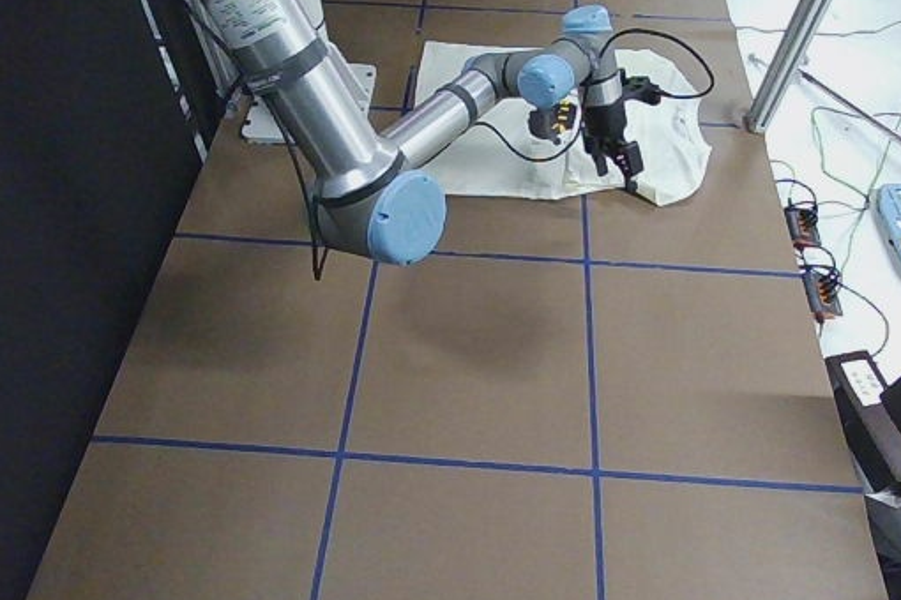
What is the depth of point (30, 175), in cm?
90.9
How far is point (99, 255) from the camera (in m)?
1.099
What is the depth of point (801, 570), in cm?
92.4
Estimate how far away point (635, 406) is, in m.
1.065
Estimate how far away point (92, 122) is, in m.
1.043
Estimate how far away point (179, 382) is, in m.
1.090
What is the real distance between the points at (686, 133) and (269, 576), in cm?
117.8
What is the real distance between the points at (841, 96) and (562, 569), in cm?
139.3
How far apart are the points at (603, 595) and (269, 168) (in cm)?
101.4
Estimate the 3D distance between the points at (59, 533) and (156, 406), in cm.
21.6
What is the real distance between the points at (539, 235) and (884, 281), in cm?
72.3
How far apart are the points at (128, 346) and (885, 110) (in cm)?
180.2
